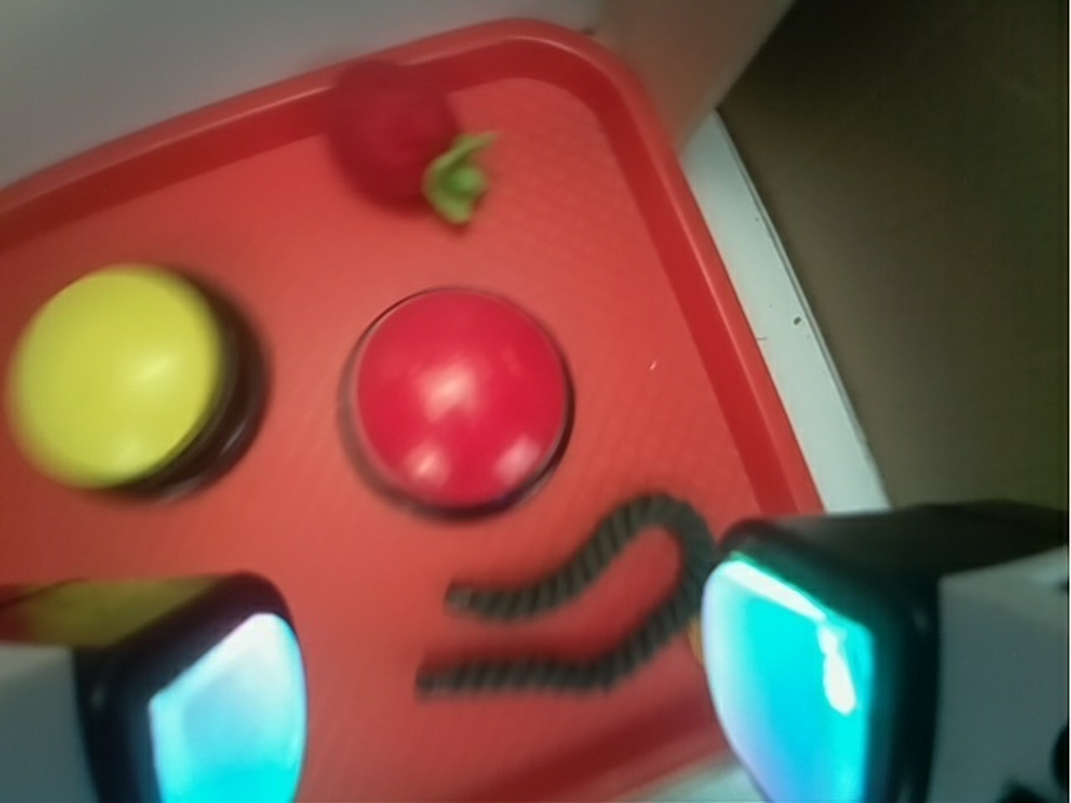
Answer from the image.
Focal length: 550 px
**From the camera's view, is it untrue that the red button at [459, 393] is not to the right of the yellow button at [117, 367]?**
Yes.

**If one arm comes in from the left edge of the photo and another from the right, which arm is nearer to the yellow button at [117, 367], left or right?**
Left.

